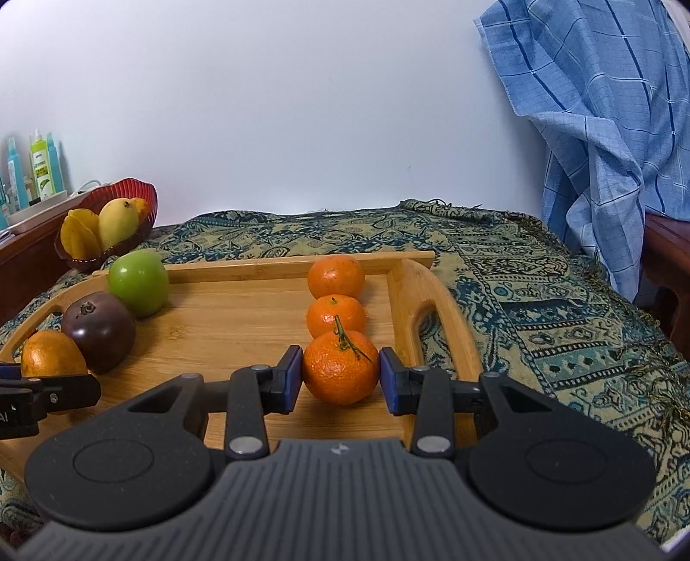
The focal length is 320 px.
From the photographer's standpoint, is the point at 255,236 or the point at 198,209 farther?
the point at 198,209

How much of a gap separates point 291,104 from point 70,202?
0.51 meters

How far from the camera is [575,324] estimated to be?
21.2 cm

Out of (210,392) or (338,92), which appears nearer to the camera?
(210,392)

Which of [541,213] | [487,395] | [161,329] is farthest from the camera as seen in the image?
[541,213]

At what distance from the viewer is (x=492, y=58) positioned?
435 mm

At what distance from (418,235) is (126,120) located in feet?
2.29

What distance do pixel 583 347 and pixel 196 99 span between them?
2.417ft

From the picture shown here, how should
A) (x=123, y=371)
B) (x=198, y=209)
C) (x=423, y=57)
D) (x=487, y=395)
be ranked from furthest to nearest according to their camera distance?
1. (x=198, y=209)
2. (x=423, y=57)
3. (x=123, y=371)
4. (x=487, y=395)

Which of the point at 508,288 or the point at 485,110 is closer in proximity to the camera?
the point at 508,288

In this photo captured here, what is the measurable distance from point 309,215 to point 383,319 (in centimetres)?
37.1

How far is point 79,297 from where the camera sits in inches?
10.17

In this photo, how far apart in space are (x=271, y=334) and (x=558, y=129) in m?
0.50

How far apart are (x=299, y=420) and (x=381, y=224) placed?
13.46 inches

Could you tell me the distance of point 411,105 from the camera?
21.37 inches

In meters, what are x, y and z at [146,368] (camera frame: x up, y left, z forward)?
(-0.066, 0.139, 0.193)

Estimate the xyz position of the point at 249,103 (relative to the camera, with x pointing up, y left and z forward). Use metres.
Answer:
(0.340, 0.182, 0.556)

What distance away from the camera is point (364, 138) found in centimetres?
57.8

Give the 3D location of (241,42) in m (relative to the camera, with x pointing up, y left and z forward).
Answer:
(0.464, 0.198, 0.496)

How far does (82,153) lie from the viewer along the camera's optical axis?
60.0 cm

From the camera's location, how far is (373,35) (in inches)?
19.00

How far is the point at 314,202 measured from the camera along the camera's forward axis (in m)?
0.64

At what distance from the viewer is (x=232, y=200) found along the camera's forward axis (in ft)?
2.13
